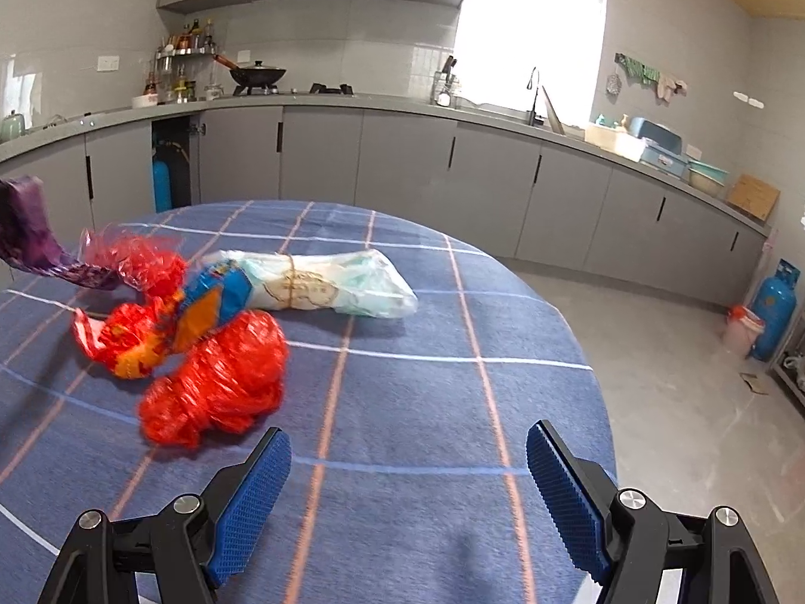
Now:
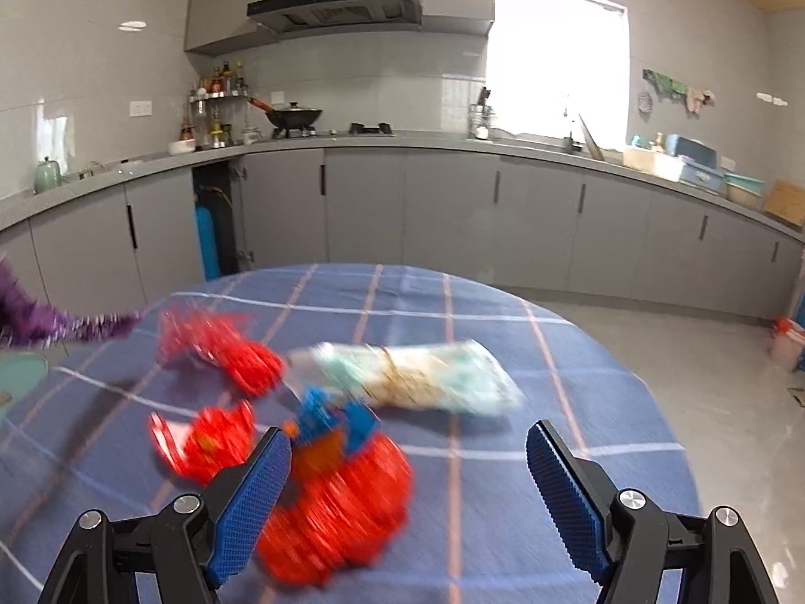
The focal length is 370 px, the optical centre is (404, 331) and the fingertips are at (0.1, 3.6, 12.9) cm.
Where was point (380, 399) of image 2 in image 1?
[280, 299]
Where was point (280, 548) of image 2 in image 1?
[157, 412]
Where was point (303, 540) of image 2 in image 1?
[176, 402]
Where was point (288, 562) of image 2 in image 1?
[160, 424]
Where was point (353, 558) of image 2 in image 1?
[219, 423]
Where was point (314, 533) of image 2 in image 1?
[185, 393]
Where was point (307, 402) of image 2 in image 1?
[195, 274]
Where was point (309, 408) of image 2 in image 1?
[195, 277]
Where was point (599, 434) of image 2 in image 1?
[498, 346]
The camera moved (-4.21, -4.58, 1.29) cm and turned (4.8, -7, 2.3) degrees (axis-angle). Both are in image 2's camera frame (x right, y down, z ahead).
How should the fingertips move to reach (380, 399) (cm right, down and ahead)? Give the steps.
In image 1: (280, 299)
Lens distortion: small
Corrected for the turn = (280, 299) rotated by (-4.8, 7, -2.3) degrees = (328, 335)
Shift in y = 335 - 399 = -64 px
Pixels from centre = 335 - 331 = 4 px
Depth = (focal length * move down - pixels from centre * move ahead) / shift = (370 * (-4.58) - 4 * 1.29) / (-64) = (-1694.6 - 5.16) / (-64) = -1699.76 / (-64) = 26.6 cm
Right of the camera = (x - centre x) * depth / focal length = (380 - 404) * 26.6 / 370 = -1.7 cm
Down from the camera = (y - centre y) * depth / focal length = (399 - 331) * 26.6 / 370 = 4.9 cm
Offset = (right, down, depth) - fingertips = (-1.7, 4.9, 26.6) - (0.1, 3.6, 12.9) = (-1.8, 1.3, 13.7) cm
Between the fingers? no
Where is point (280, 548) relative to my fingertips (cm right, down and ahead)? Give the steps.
In image 1: (157, 412)
Lens distortion: too large to triangulate
Depth: about 14.4 cm
Right of the camera: about -5.8 cm
Down from the camera: about 10.1 cm
Offset = (right, down, depth) - fingertips = (-5.8, 10.1, 14.4) - (0.1, 3.6, 12.9) = (-5.9, 6.5, 1.5) cm
Between the fingers? no
